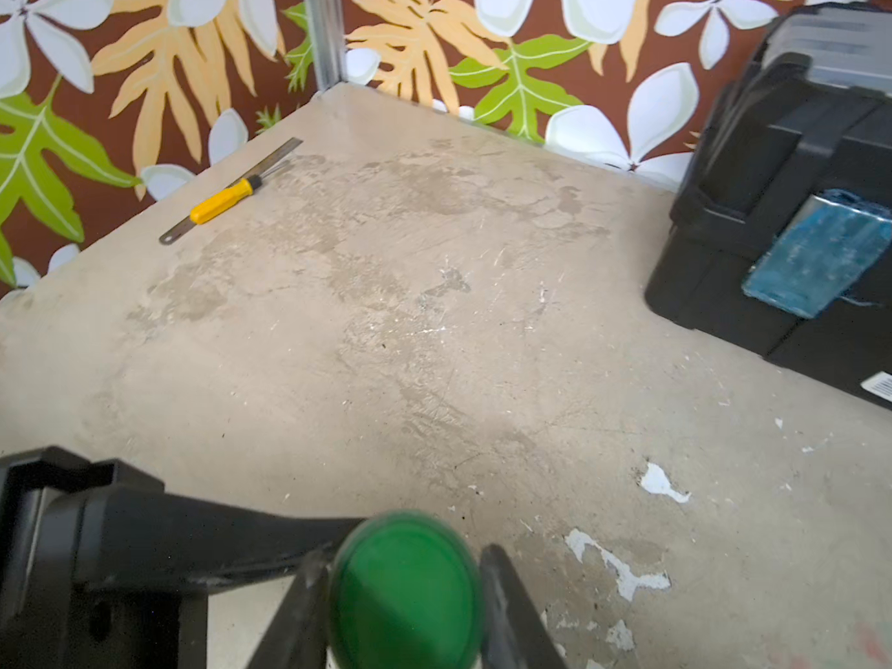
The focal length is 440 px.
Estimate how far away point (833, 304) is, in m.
0.290
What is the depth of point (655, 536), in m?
0.283
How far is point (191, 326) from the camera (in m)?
0.398
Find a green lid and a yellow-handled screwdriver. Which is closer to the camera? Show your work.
Green lid: pixel (406, 587), depth ≈ 8.7 cm
Yellow-handled screwdriver: pixel (225, 199), depth ≈ 48.8 cm
Depths: 8.7 < 48.8
Closer: green lid
